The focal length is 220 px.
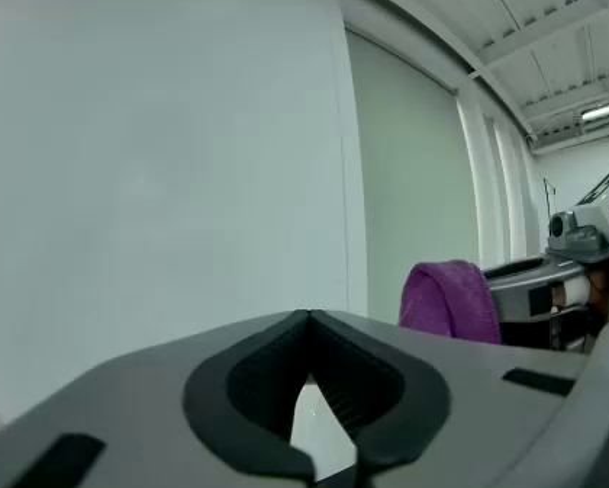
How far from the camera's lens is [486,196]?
1608 millimetres

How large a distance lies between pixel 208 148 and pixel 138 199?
248mm

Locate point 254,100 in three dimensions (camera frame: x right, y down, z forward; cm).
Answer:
(-17.4, -48.1, 63.4)

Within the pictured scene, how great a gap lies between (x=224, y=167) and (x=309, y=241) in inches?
14.34

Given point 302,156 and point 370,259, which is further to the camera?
point 370,259

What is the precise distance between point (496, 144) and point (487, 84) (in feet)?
2.523

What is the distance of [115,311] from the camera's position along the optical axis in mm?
485

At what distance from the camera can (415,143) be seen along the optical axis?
1.287 metres

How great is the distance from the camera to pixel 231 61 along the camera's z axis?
0.585 metres

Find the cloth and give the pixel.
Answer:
(448, 301)

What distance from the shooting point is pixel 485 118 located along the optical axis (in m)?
1.956

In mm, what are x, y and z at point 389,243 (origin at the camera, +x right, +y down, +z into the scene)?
(460, 4, 1151)

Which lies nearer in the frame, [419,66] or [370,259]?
[370,259]

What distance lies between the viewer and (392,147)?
117.6 centimetres

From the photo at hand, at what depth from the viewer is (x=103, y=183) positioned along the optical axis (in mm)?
458

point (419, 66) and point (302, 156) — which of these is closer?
point (302, 156)

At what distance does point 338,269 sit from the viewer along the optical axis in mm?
791

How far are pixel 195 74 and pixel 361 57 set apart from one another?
45.19 inches
